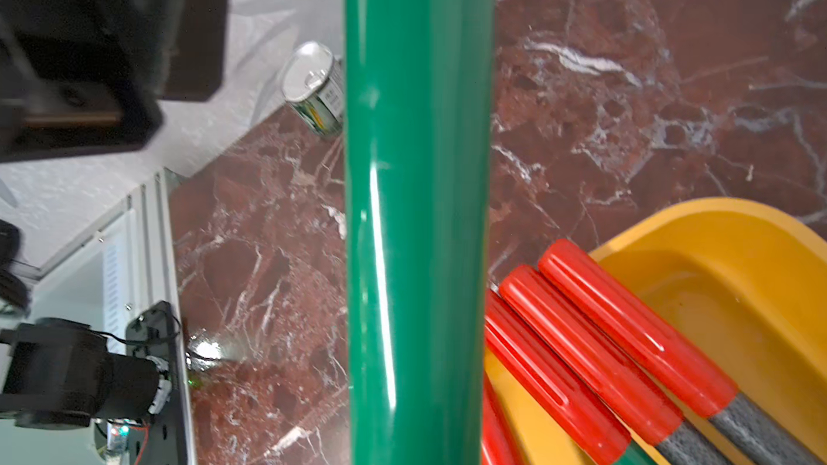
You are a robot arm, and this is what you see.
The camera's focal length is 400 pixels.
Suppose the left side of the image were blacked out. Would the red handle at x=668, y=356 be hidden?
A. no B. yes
A. no
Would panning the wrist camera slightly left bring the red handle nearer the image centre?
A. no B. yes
A. no
